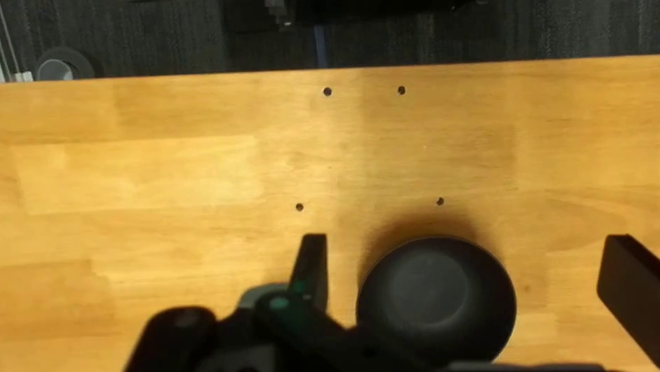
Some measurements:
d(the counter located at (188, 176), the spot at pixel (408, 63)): 93cm
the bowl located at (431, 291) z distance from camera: 58cm
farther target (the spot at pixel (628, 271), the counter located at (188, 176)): The counter located at (188, 176)
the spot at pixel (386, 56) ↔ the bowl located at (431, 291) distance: 92cm
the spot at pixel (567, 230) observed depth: 57cm
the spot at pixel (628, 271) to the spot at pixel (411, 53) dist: 130cm
